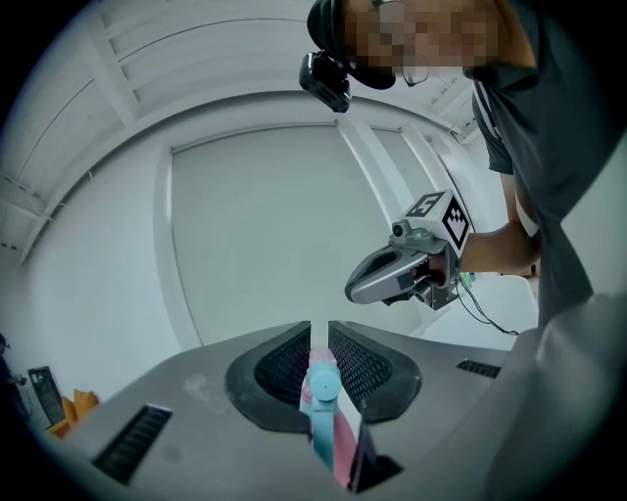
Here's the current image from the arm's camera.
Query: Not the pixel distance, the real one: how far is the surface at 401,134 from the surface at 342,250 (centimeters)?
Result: About 181.3 cm.
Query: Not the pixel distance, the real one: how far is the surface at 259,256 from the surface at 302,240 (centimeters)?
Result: About 28.8 cm.
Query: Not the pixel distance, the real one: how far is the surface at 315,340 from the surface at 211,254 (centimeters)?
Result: About 84.0 cm.
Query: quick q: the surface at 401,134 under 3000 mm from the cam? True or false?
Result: True.
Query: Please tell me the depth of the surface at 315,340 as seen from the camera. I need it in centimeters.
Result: About 84.8 cm.
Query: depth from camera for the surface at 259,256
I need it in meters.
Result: About 0.864 m.
